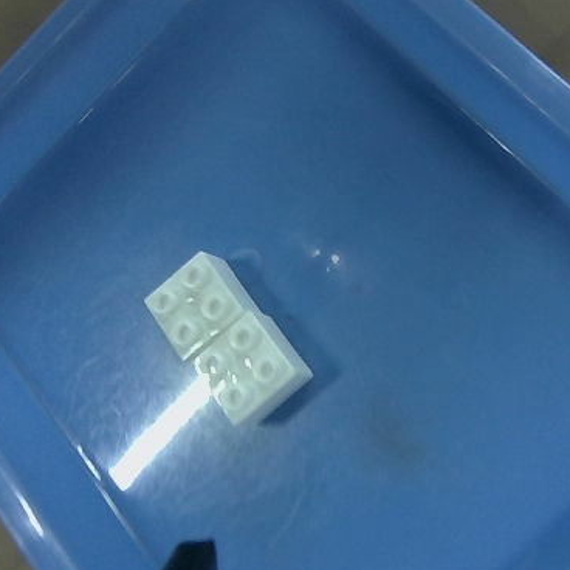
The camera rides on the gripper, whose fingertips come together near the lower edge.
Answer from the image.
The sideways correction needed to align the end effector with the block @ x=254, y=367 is 6 cm left.
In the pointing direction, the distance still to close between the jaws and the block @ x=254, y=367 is 11 cm.
